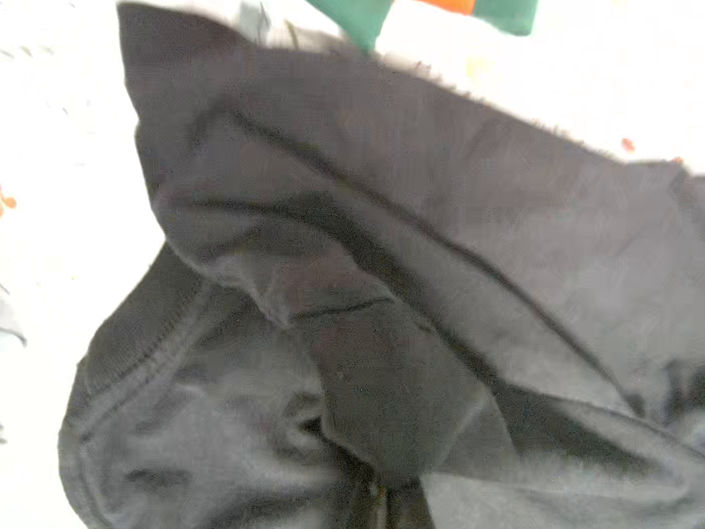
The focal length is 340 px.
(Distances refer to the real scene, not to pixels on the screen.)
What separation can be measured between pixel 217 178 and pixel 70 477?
0.116 m

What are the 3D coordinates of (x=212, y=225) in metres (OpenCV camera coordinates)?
(-0.053, -0.014, 0.138)

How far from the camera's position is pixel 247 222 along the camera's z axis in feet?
0.456

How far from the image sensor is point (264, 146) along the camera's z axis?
14.1cm

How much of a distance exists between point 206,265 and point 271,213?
0.100 feet

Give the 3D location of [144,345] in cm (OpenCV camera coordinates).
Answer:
(-7.9, 2.9, 13.9)

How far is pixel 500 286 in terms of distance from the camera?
0.472 feet

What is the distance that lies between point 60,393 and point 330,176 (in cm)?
13.5

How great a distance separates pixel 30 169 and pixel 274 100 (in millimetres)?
97

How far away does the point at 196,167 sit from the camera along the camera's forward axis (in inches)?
5.50

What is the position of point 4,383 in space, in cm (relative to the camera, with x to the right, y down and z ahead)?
(-13.5, 4.3, 14.7)

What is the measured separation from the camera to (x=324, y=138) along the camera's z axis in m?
0.144

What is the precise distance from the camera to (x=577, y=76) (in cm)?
14.8

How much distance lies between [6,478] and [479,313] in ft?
0.655

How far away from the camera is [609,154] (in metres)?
0.148

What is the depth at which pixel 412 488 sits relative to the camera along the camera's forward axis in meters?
0.073

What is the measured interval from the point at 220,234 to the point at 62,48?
0.092m

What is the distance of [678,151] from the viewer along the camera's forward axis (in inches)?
5.85
